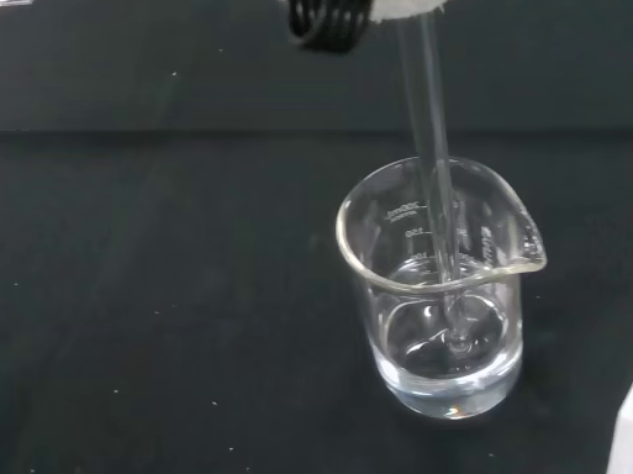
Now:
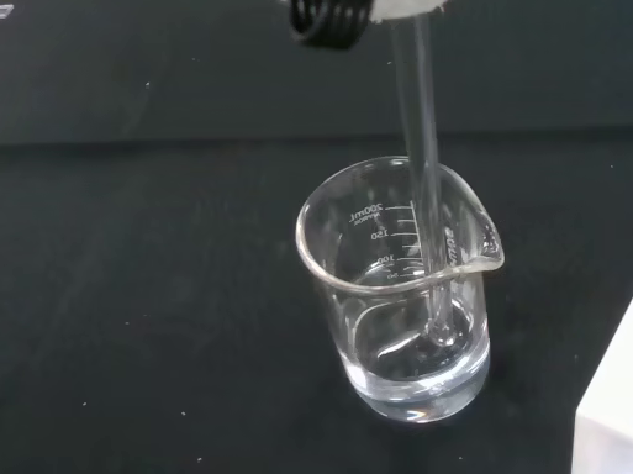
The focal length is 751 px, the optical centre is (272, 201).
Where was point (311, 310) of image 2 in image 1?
[340, 305]
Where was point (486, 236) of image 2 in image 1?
[527, 237]
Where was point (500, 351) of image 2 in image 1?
[531, 350]
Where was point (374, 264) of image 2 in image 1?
[408, 261]
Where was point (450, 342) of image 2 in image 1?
[485, 341]
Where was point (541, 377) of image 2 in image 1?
[572, 376]
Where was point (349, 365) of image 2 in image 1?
[382, 360]
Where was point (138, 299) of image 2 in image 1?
[167, 290]
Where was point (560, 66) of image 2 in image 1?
[591, 64]
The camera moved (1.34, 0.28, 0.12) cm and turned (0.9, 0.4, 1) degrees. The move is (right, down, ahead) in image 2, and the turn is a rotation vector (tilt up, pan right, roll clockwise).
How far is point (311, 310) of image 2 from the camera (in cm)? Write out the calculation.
Match in image 1: (340, 305)
Lens distortion: small
With the camera's turn undone = (340, 305) rotated by (-0.9, -0.4, -1) degrees = (337, 316)
Shift in x = 337 - 311 = 26 px
Pixels from centre = 337 - 272 = 65 px
Depth = (focal length · move right - pixels from centre · move ahead) / shift = (751 · 1.34 - 65 · 0.12) / 26 = (1006.34 - 7.8) / 26 = 998.54 / 26 = 38.4 cm
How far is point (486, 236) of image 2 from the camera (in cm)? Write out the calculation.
Match in image 1: (527, 237)
Lens distortion: small
With the camera's turn undone = (527, 237) rotated by (-0.9, -0.4, -1) degrees = (522, 244)
Shift in x = 522 - 486 = 36 px
Pixels from centre = 522 - 272 = 250 px
Depth = (focal length · move right - pixels from centre · move ahead) / shift = (751 · 1.34 - 250 · 0.12) / 36 = (1006.34 - 30) / 36 = 976.34 / 36 = 27.1 cm
